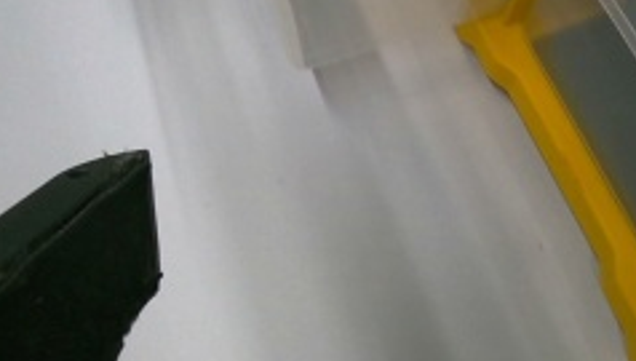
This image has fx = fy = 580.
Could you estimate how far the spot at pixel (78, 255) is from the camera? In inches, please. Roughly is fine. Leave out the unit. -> 3
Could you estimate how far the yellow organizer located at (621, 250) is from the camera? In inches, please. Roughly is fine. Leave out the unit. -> 8
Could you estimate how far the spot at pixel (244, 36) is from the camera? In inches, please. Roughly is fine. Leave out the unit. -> 10
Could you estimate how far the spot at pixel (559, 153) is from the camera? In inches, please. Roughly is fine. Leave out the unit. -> 8
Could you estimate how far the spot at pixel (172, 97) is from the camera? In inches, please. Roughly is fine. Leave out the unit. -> 10
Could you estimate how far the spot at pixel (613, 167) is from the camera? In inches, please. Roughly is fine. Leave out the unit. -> 8
